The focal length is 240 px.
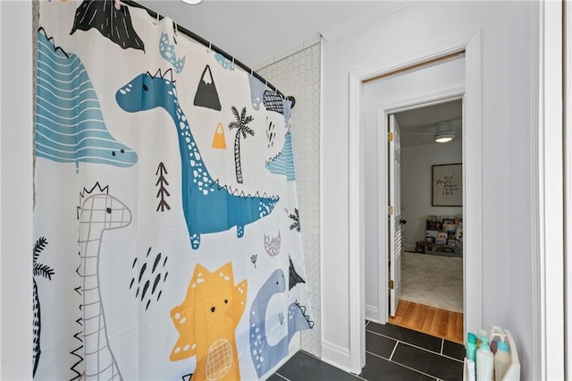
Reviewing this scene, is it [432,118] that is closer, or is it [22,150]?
[22,150]

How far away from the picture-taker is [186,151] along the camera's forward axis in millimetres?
1049

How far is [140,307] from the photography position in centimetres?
91

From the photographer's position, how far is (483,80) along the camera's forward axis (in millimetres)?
1258

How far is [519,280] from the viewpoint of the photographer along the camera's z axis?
992 millimetres

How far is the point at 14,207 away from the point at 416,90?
8.09 feet

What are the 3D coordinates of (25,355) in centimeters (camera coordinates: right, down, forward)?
(-30, 19, 28)

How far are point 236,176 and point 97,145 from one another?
0.63 metres

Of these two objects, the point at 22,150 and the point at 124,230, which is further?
the point at 124,230

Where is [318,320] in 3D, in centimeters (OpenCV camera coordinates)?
(25, 98, 182)

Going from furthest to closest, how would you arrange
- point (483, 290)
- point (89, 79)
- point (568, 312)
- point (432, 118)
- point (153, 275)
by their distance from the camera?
1. point (432, 118)
2. point (483, 290)
3. point (153, 275)
4. point (89, 79)
5. point (568, 312)

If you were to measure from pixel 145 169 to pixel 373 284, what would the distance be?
7.51ft

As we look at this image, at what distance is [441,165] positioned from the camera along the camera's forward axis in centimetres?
502

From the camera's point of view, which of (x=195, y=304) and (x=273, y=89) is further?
(x=273, y=89)

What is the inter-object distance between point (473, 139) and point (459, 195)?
4.28 meters

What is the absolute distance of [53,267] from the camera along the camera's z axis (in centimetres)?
77

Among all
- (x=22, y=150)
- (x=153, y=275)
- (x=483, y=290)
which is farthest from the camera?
(x=483, y=290)

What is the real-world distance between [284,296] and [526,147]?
1.45 meters

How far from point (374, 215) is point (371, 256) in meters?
0.40

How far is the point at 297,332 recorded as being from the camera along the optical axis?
1856 millimetres

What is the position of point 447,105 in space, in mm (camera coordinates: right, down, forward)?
(2169, -1136, 3230)

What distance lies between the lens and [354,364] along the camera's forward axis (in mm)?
1648

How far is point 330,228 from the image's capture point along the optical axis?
1.77m
